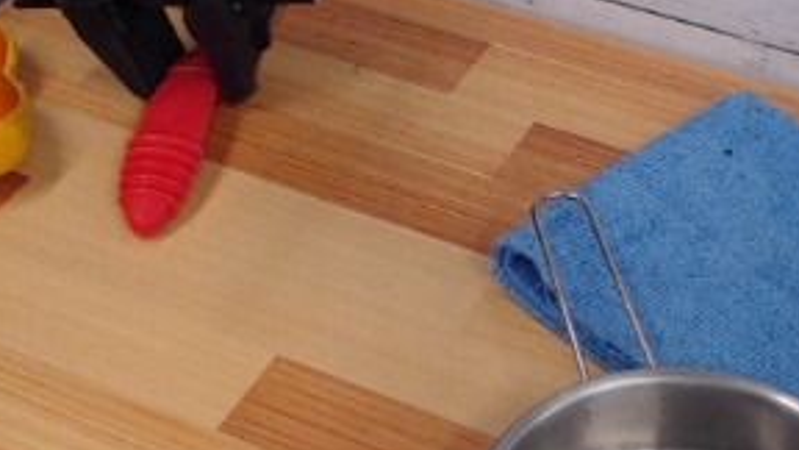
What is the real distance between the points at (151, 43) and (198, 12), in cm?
5.0
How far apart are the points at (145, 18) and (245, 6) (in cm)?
4.8
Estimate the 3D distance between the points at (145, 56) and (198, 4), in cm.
5.1
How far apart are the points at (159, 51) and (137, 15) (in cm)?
1.9
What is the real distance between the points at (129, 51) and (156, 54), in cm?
2.0
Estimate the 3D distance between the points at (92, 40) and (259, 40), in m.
0.05
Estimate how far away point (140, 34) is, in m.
0.54
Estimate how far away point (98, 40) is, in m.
0.53
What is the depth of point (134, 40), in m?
0.54
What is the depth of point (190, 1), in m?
0.51
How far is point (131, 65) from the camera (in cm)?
53.8
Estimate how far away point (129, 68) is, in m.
0.54
